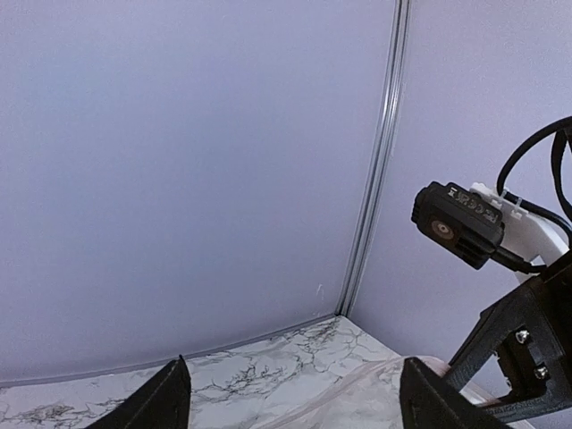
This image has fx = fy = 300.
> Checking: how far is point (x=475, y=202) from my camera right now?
14.1 cm
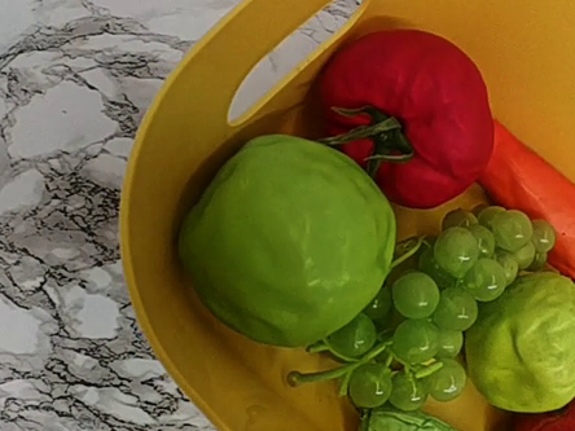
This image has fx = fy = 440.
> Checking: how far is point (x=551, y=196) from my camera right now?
19.6 cm
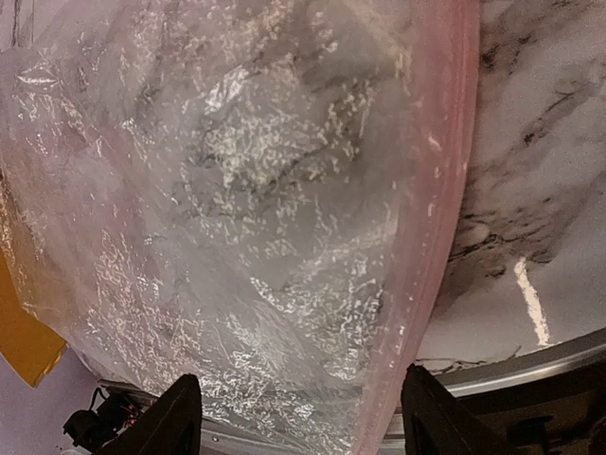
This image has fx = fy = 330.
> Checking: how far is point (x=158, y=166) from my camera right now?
13.3 cm
